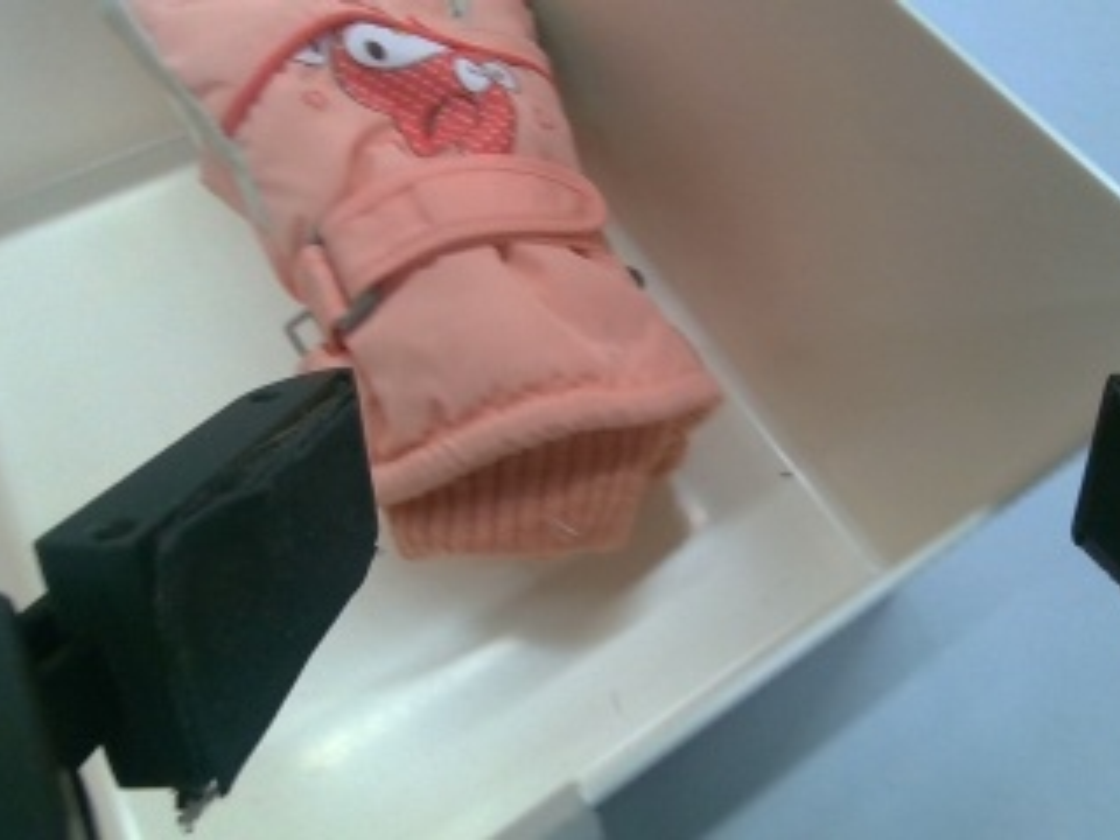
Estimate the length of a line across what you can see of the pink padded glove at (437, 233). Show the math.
Physical size ≈ 7.4 cm
Opposite edges: (305, 305), (576, 159)
Apparent size = √((576 − 305)² + (305 − 159)²) = 308 px
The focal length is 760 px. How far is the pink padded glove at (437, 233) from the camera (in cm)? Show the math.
Distance from the camera = focal length × physical size ÷ apparent size = 760 × 7.4 ÷ 308 = 18.3 cm
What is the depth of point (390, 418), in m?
0.154
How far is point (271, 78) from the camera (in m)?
0.166
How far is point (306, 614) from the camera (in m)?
0.077
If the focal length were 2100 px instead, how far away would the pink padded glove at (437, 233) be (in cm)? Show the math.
Distance from the camera = focal length × physical size ÷ apparent size = 2100 × 7.4 ÷ 308 = 50.5 cm
